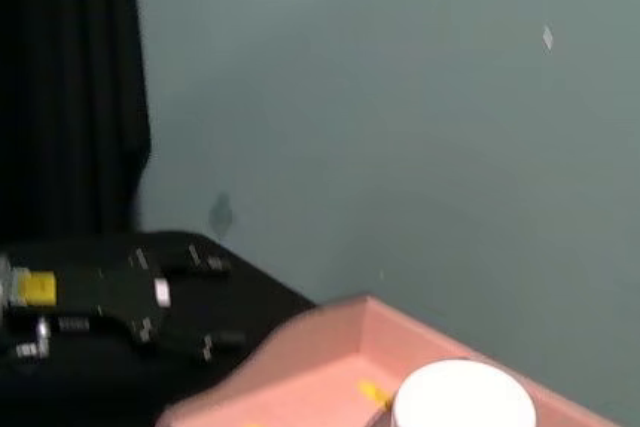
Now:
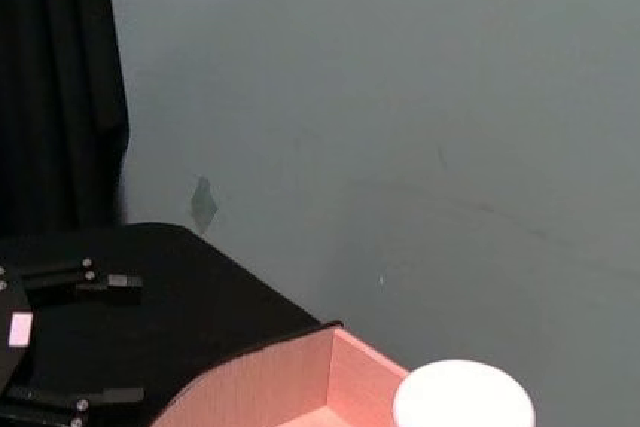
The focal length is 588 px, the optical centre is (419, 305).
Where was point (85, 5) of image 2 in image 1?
[120, 44]
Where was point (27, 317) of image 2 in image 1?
[165, 284]
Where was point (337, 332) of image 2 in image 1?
[368, 299]
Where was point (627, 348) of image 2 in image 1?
[570, 320]
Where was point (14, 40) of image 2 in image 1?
[57, 73]
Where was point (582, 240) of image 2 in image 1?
[539, 242]
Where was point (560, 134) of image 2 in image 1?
[523, 167]
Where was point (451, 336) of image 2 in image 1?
[440, 318]
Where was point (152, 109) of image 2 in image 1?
[176, 134]
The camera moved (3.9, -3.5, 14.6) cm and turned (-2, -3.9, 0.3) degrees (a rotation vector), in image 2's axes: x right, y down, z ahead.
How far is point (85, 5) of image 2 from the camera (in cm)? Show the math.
In image 1: (120, 44)
Lens distortion: small
Without the rotation = (120, 44) rotated by (2, 3.9, -0.3) degrees = (163, 29)
Shift in x = 163 - 85 = 78 px
Pixels from centre = 163 - 419 = -256 px
Depth = (focal length * move right - pixels from centre * move ahead) / shift = (588 * 3.9 - (-256) * 14.6) / 78 = (2293.2 - (-3737.6)) / 78 = 6030.8 / 78 = 77.3 cm
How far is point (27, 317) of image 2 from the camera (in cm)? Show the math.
In image 1: (165, 284)
Lens distortion: small
Without the rotation = (165, 284) rotated by (2, 3.9, -0.3) degrees = (211, 265)
Shift in x = 211 - 27 = 184 px
Pixels from centre = 211 - 419 = -208 px
Depth = (focal length * move right - pixels from centre * move ahead) / shift = (588 * 3.9 - (-208) * 14.6) / 184 = (2293.2 - (-3036.8)) / 184 = 5330 / 184 = 29.0 cm
